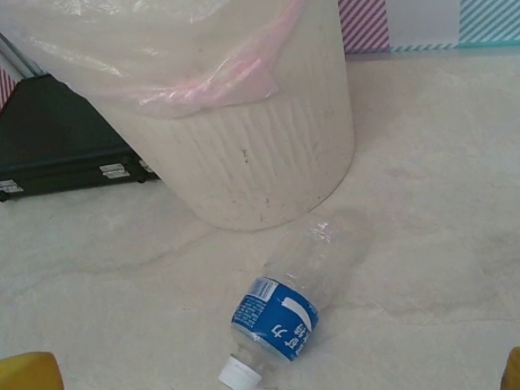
After the gripper moves 240 millimeters in its pointing direction, are the fingertips short of the point level with the white cap located at (237, 375)?
A. No
B. Yes
A
Holding the gripper in place, does the white cap located at (237, 375) have to shift left to align with it horizontally?
A. No
B. Yes
A
Is advancing the gripper 400 millimeters too little to take its fingertips up to the bottle located at (275, 319)?
A. No
B. Yes
A
Quick question: up or down in the image to get the gripper away from the white cap located at (237, 375)?
A. down
B. up
B
